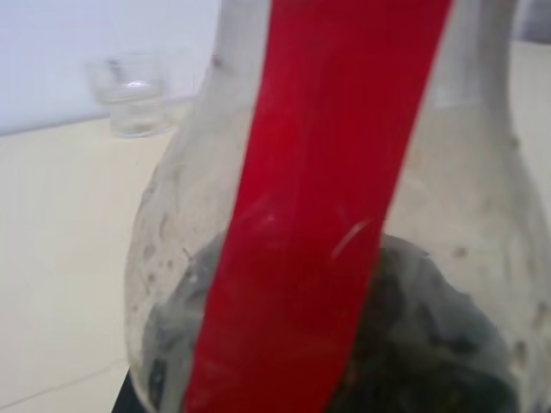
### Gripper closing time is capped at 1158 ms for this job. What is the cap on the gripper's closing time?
1158 ms

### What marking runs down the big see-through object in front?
a broad red stripe

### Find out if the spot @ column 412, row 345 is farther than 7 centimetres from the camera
Yes

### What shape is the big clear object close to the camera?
rounded and bulging, narrower at the top

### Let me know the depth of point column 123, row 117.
~39.7 centimetres

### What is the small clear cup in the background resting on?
a pale, cream-coloured surface

